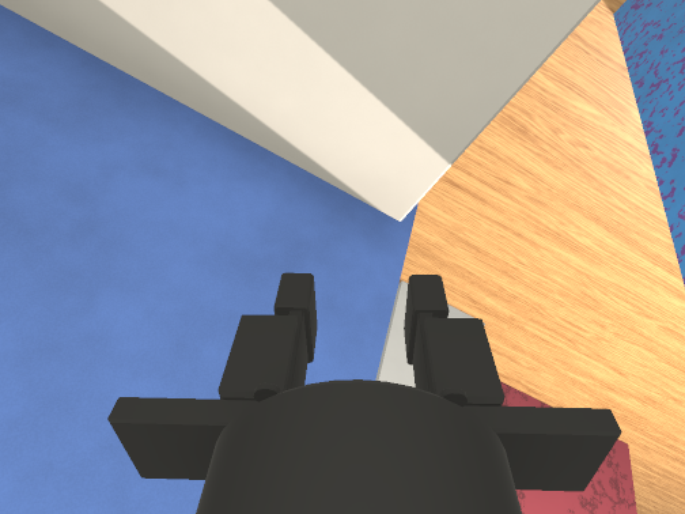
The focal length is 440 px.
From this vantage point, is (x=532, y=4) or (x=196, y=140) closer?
(x=532, y=4)

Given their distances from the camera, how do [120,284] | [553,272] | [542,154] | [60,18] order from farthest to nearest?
[553,272], [542,154], [60,18], [120,284]

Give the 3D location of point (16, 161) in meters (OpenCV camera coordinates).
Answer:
(-0.151, -0.045, 0.207)

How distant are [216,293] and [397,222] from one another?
0.424ft

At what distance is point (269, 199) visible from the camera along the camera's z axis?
25.7 cm

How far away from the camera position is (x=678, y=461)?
2.01 m

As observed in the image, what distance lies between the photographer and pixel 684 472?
2.08m

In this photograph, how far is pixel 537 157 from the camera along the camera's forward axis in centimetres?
105.2

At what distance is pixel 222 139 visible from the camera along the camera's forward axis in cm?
26.5

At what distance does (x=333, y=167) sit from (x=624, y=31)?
0.74m

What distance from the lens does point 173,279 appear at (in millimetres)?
209

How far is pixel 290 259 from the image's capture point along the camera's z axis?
0.24m

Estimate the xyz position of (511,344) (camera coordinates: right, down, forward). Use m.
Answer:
(0.639, 0.331, 1.668)

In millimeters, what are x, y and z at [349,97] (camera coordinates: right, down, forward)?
(4, -82, 227)

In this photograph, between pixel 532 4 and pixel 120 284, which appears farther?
pixel 120 284

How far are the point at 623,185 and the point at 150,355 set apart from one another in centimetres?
115.8

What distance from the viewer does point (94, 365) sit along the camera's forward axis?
0.18 meters

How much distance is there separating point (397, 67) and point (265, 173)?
0.327 ft

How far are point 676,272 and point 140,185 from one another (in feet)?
4.61

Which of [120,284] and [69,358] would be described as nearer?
[69,358]

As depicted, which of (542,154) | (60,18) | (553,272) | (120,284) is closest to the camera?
(120,284)

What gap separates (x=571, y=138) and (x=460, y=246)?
0.46 metres

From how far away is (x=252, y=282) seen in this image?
0.23 m
